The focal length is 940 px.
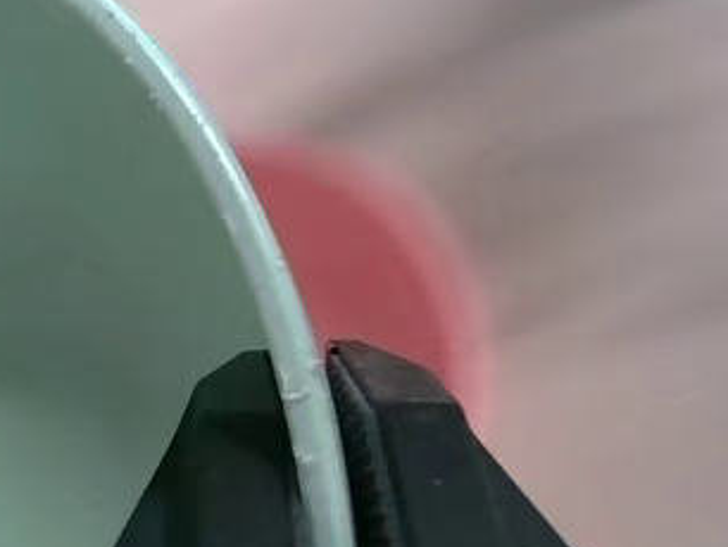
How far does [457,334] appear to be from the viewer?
22.7 centimetres

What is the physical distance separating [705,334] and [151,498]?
171 millimetres

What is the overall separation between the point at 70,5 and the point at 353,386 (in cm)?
3.8

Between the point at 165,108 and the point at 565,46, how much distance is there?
0.218 meters

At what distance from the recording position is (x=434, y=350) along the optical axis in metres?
0.225

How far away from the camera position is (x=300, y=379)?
68mm

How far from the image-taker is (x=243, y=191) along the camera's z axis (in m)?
0.069

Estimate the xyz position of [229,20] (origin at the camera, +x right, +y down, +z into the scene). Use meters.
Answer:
(-0.048, -0.090, 0.332)

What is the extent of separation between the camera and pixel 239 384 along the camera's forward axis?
7.5cm

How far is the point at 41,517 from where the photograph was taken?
109mm

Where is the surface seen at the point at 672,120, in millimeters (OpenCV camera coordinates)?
(75, -38, 247)

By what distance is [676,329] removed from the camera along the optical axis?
0.706 ft

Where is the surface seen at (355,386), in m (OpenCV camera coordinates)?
(-0.001, 0.009, 0.077)

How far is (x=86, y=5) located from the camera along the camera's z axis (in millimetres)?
71

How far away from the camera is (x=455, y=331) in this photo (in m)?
0.227
